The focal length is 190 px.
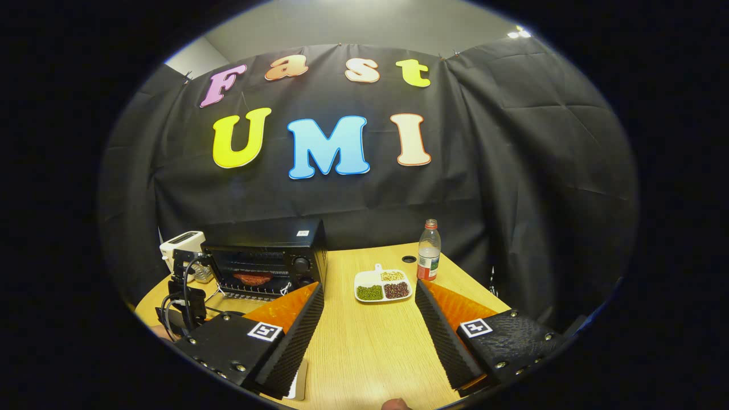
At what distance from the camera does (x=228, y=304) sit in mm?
316

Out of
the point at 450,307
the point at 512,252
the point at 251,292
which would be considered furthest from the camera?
the point at 512,252

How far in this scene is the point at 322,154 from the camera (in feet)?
2.273

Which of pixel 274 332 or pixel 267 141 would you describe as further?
pixel 267 141

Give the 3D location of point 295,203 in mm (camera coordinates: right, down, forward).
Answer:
(-285, -25, 700)

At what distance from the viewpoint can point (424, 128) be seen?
2.438 ft

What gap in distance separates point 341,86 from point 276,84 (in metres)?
0.330

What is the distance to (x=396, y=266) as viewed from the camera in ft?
1.863

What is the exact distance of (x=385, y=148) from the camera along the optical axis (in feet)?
2.389

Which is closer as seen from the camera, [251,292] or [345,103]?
[251,292]

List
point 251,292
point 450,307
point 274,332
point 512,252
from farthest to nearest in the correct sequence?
point 512,252 > point 251,292 > point 450,307 > point 274,332

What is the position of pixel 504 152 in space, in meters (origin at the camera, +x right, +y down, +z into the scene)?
(0.622, -0.285, 0.617)

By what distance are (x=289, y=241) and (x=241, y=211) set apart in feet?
1.535

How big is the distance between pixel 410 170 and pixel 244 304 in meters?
0.808

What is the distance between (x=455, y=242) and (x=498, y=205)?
28.2 cm

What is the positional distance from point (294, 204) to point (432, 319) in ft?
2.295

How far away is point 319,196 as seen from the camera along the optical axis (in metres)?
0.711

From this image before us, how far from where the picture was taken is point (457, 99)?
74.5 cm

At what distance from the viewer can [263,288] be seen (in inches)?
14.89

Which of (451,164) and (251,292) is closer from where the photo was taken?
(251,292)

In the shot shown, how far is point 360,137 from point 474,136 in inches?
22.50

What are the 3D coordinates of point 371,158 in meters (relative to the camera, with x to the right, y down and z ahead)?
(0.021, -0.234, 0.724)

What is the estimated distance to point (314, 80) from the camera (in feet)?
2.112
